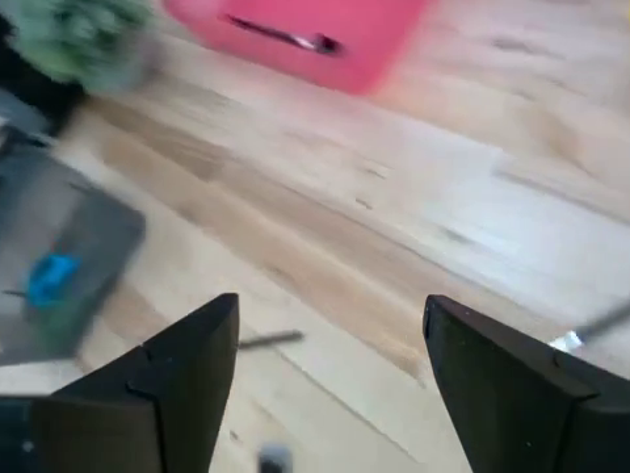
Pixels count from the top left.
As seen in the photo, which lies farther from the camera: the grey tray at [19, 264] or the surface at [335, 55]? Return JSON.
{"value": "grey tray at [19, 264]"}
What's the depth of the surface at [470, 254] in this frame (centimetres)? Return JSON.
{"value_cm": 31.1}
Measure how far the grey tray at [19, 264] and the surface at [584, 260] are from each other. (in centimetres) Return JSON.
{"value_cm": 58.5}
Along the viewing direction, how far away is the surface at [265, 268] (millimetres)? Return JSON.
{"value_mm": 374}
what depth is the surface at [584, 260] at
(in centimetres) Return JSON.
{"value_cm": 28.2}
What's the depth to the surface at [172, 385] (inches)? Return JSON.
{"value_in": 2.5}
